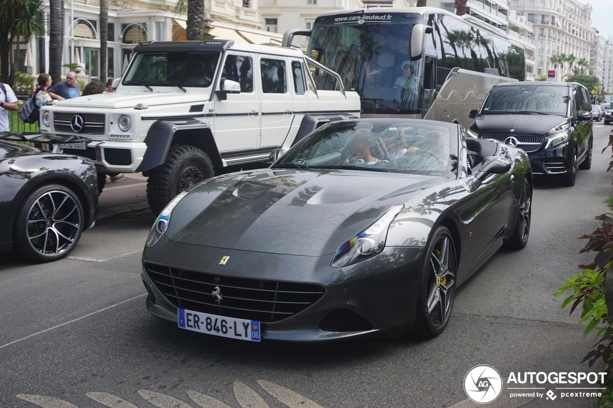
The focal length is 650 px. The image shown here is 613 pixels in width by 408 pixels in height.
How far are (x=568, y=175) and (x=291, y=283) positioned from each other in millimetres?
9405

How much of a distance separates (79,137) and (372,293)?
5363mm

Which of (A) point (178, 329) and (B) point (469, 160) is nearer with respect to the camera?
(A) point (178, 329)

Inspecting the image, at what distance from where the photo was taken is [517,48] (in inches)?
956

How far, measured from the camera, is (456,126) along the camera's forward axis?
18.2ft

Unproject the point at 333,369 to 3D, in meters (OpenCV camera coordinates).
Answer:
(0.15, 0.93, 3.65)

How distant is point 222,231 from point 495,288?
8.33 ft

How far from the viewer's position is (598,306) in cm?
299

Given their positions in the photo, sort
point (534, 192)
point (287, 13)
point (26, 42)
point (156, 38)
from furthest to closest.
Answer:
point (287, 13) → point (156, 38) → point (26, 42) → point (534, 192)

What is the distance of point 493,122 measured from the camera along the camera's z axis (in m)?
11.9

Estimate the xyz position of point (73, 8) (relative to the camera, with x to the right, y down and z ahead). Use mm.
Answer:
(-10933, -9150, 30562)

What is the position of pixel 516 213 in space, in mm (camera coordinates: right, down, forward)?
(2011, 92, 6250)

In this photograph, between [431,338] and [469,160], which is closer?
[431,338]

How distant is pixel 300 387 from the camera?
3.42m

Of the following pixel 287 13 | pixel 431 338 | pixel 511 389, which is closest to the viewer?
pixel 511 389

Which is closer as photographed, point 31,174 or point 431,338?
point 431,338

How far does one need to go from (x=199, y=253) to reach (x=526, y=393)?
6.38 ft

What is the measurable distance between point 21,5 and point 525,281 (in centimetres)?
1812

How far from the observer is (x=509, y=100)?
12.7m

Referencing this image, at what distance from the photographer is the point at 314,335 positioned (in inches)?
140

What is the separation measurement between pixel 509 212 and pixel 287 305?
3.13 m

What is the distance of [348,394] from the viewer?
10.9 feet

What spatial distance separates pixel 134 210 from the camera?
935 centimetres
